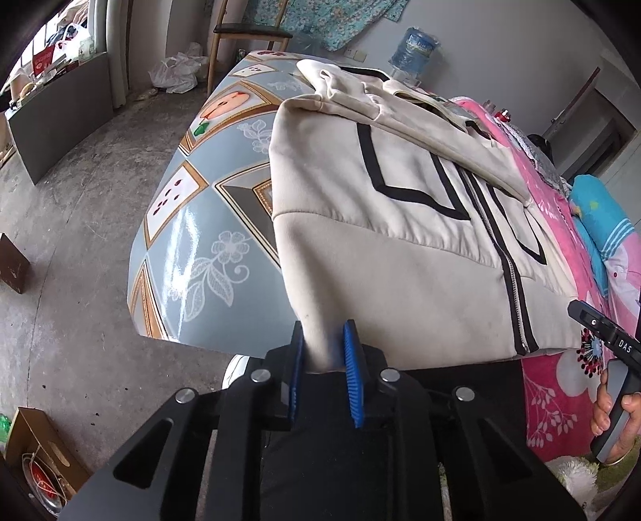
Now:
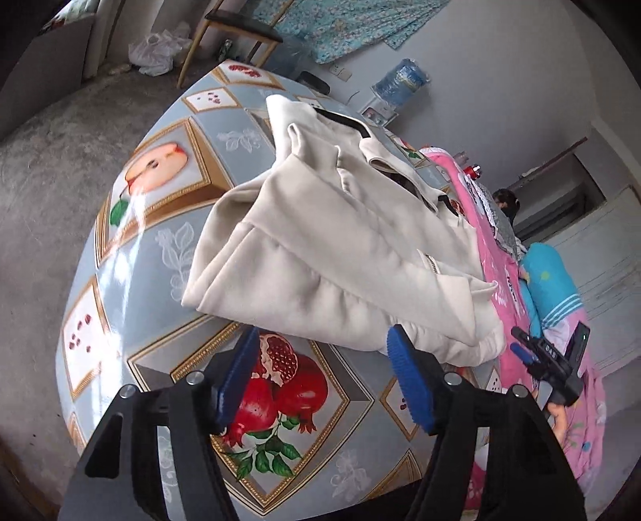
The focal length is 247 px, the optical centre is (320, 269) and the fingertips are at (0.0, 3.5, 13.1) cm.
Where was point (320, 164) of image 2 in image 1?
[351, 91]
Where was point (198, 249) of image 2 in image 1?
[275, 124]
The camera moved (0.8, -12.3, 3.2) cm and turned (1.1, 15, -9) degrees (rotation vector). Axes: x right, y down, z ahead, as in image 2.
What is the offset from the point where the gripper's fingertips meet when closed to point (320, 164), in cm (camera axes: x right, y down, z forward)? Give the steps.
Match in image 1: (351, 91)
Lens distortion: too large to triangulate
Depth by eye ~ 24.8 cm
Right of the camera ~ 0.0 cm
Down from the camera ~ -11.3 cm
From the fingertips = (right, down, depth) - fingertips = (0.0, -11.3, 24.8) - (0.0, 3.5, 13.1) = (0.0, -14.8, 11.7) cm
Would the fingertips close on that exact spot? no
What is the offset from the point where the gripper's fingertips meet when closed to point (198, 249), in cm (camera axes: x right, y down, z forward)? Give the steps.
Match in image 1: (275, 124)
Lens distortion: too large to triangulate
Depth by eye ~ 14.7 cm
Right of the camera ~ -8.0 cm
Down from the camera ~ -1.3 cm
From the fingertips = (right, down, depth) - fingertips = (-8.0, -1.3, 14.7) - (0.0, 3.5, 13.1) = (-8.0, -4.8, 1.6) cm
Would the fingertips close on that exact spot? no
